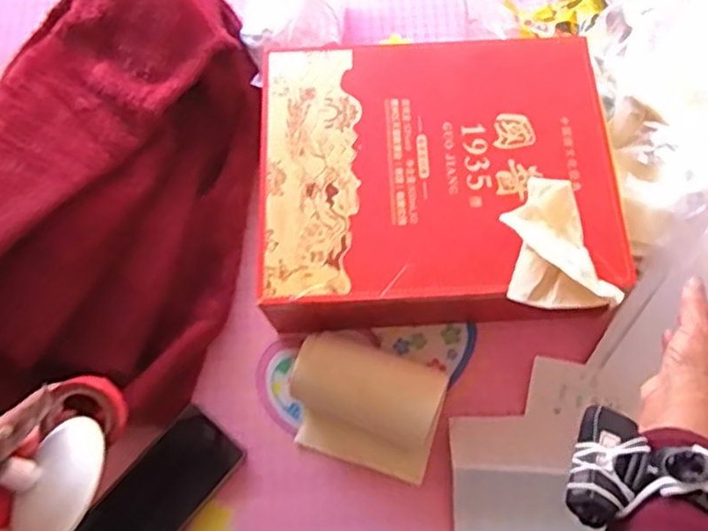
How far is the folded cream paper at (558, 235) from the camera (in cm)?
60.8
